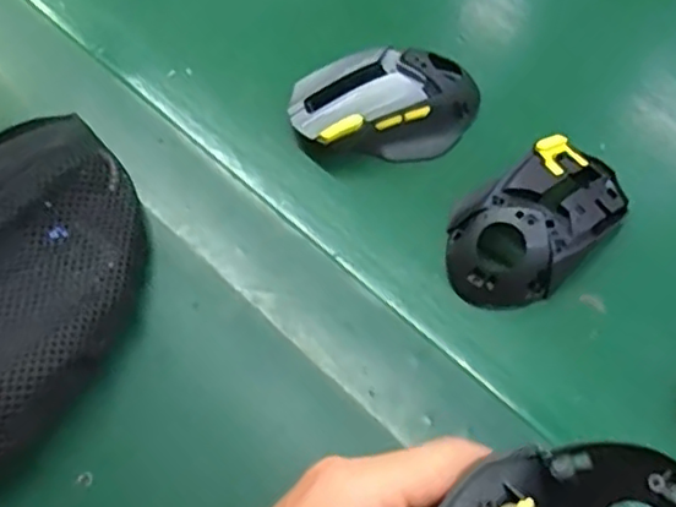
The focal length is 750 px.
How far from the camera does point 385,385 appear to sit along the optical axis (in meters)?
0.387

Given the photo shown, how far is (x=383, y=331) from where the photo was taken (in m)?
0.391

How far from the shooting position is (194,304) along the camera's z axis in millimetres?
408

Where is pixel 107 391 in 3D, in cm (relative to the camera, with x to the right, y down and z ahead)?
(-12.0, 7.2, 39.5)

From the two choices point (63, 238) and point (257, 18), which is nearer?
point (63, 238)

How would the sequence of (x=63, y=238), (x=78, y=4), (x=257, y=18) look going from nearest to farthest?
(x=63, y=238) → (x=78, y=4) → (x=257, y=18)

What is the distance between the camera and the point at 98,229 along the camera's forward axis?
0.408m

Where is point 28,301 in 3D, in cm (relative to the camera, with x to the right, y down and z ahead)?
(-15.4, 2.4, 37.8)

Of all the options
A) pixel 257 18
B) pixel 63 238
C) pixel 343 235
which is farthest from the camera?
pixel 257 18

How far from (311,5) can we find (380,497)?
120.1cm

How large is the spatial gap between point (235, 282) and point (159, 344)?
52 mm

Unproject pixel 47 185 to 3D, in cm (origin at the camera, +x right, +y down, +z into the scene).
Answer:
(-15.3, -3.6, 40.0)

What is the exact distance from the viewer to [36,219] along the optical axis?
1.288 feet

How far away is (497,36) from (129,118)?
104.6 centimetres

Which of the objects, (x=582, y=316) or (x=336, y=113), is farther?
(x=336, y=113)

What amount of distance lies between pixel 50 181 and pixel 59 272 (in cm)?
5.0

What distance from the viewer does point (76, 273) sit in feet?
1.286

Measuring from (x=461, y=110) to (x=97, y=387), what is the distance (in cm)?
26.6

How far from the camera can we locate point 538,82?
140.1 centimetres

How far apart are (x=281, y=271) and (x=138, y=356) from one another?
87 millimetres

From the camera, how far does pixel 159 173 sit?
448 millimetres

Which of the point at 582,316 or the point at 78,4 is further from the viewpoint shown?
the point at 78,4

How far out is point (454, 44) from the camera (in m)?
1.389
